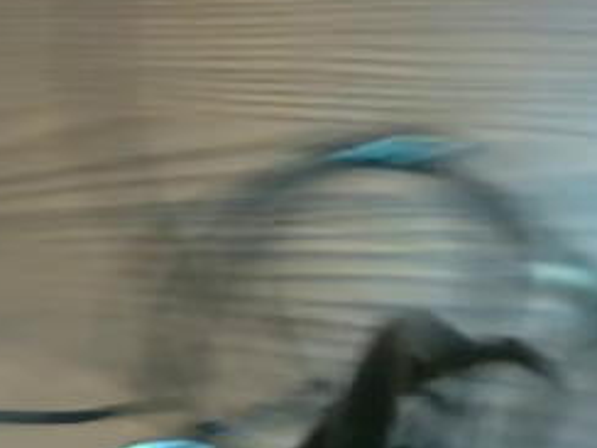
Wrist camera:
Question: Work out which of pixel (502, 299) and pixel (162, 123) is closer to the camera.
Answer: pixel (502, 299)

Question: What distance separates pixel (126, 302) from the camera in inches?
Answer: 13.6

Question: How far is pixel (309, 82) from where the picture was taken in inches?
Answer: 12.3

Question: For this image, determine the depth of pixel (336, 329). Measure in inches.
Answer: 11.8

